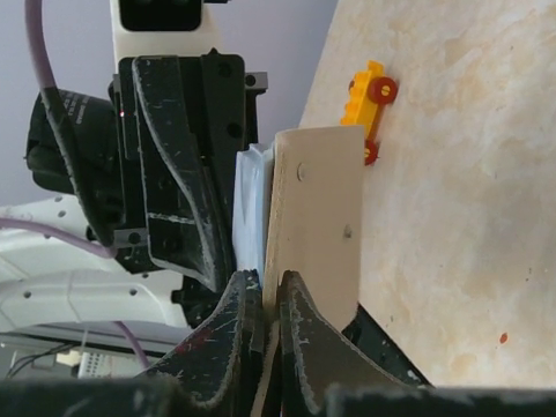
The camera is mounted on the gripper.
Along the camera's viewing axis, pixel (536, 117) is 32.1 cm out.
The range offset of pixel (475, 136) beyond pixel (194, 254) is 14.7 cm.
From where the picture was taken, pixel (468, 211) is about 36.2 cm away.
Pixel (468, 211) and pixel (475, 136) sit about 5.8 cm from each other.
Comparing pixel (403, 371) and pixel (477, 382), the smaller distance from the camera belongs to pixel (477, 382).
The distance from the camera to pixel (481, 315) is 32.9 cm.
